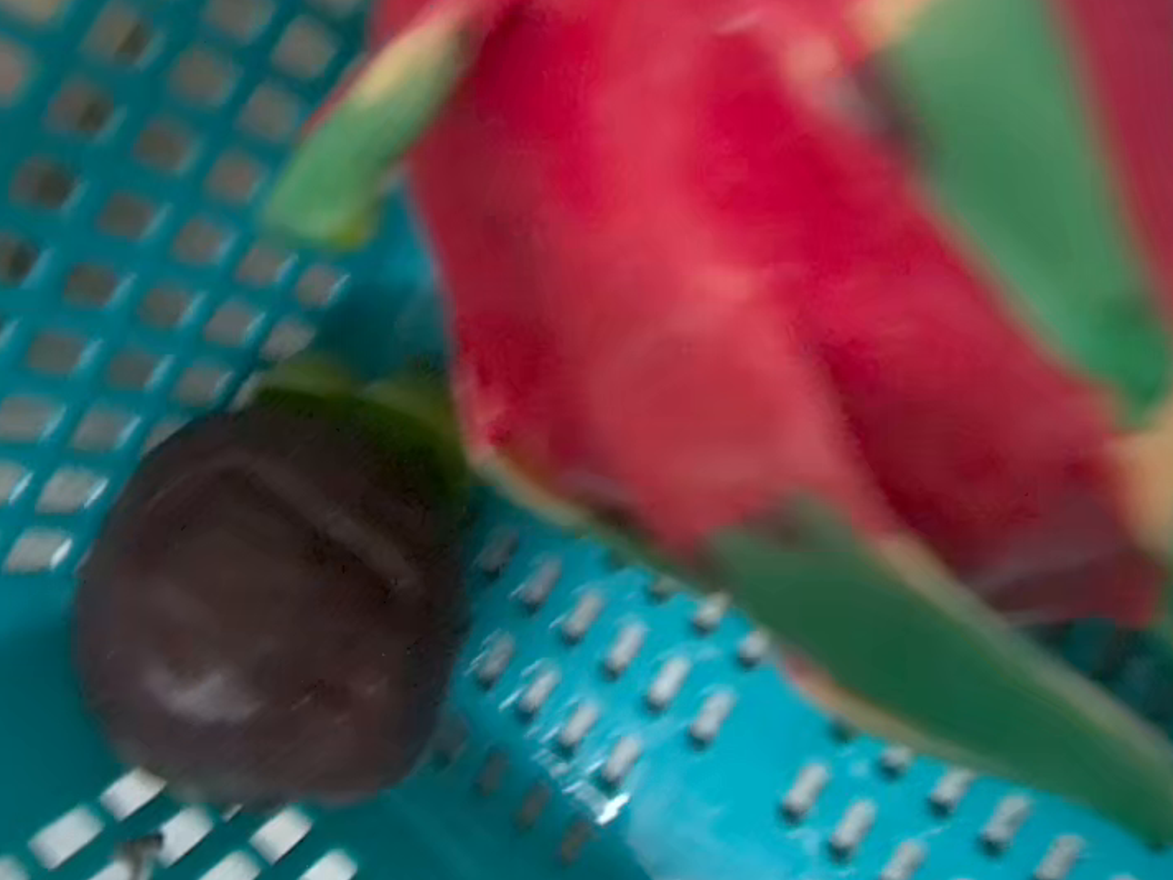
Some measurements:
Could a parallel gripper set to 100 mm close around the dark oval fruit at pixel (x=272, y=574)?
yes
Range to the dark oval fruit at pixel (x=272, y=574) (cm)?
15.6 cm
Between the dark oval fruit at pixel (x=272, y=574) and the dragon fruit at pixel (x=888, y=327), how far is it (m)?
0.100 m
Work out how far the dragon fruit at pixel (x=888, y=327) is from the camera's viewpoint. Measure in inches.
3.7 in
